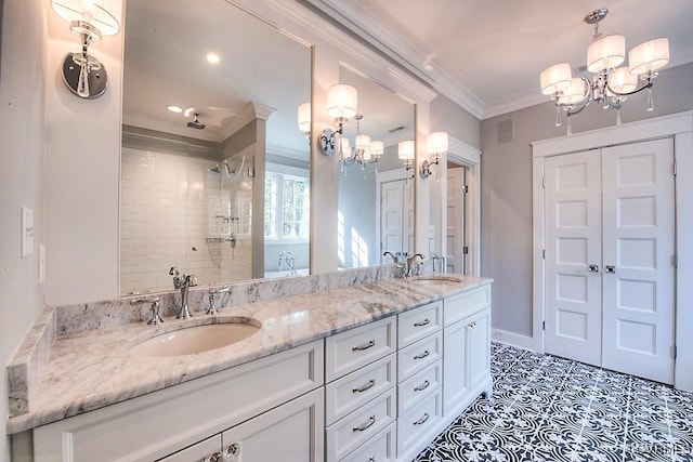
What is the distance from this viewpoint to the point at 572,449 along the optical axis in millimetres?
1733

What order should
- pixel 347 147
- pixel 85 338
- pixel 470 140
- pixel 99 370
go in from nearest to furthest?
pixel 99 370, pixel 85 338, pixel 347 147, pixel 470 140

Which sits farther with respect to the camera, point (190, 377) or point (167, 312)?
point (167, 312)

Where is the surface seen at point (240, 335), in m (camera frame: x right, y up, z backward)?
(-0.44, -0.44, -1.24)

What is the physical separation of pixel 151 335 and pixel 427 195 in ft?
7.64

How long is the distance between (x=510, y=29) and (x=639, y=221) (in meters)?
1.99

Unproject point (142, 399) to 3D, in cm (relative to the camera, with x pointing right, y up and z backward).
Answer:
(-51, -42, -74)

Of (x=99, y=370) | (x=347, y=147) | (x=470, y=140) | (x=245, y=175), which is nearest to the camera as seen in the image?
(x=99, y=370)

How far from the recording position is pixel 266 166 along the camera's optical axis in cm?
170

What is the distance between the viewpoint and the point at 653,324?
255 centimetres

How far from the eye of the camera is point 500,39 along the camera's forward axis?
2270mm

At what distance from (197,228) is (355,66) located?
156cm

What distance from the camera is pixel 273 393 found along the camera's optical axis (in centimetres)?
100

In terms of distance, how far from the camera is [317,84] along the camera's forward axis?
1.87 m

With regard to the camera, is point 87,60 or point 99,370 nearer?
point 99,370

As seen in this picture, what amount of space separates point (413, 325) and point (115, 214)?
1457 millimetres

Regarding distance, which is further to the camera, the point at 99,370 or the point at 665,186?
the point at 665,186

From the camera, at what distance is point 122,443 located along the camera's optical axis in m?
0.72

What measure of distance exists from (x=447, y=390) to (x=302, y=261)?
122 cm

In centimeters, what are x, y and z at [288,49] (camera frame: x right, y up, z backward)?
(-34, 107, -175)

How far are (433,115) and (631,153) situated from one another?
175 cm

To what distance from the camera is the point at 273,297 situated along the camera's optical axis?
164 cm

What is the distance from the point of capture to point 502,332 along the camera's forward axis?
3408 mm
